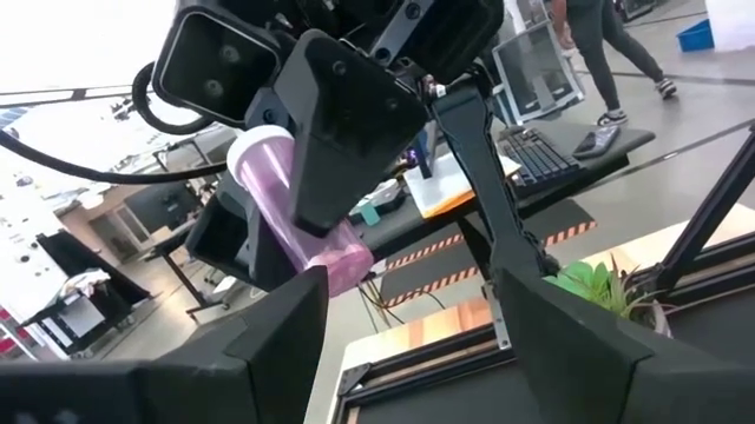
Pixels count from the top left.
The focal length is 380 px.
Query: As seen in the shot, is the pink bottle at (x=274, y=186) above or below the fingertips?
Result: above
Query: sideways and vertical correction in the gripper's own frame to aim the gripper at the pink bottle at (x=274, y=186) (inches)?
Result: left 1.7 inches / up 0.9 inches
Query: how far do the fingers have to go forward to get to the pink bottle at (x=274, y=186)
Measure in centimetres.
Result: about 1.6 centimetres
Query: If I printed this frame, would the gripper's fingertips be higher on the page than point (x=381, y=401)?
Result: yes
